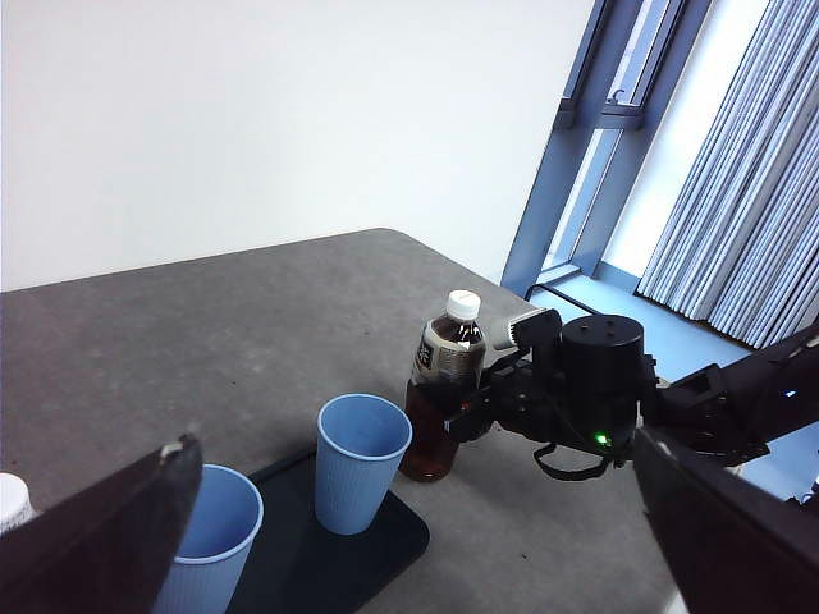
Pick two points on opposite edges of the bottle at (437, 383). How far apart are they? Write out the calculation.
Actual size ≈ 6.1 cm
Edges: (411, 376), (470, 393)
Apparent size = √((470 - 411)² + (393 - 376)²) = 61 px
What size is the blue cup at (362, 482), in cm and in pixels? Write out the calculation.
Actual size ≈ 12.5 cm
Edges: (360, 531), (366, 394)
Apparent size = √((366 - 360)² + (531 - 394)²) = 137 px
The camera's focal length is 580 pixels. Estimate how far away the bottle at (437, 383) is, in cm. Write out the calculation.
Distance = focal length · actual size / apparent size = 580 · 6.1 / 61 = 58.0 cm
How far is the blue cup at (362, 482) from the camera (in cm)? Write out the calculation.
Distance = focal length · actual size / apparent size = 580 · 12.5 / 137 = 52.9 cm
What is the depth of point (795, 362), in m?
0.421
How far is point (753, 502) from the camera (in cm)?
8.8
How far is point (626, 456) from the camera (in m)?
0.498
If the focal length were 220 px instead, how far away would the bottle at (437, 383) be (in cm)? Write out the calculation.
Distance = focal length · actual size / apparent size = 220 · 6.1 / 61 = 22.0 cm
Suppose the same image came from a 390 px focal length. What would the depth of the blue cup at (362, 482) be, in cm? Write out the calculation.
Distance = focal length · actual size / apparent size = 390 · 12.5 / 137 = 35.6 cm
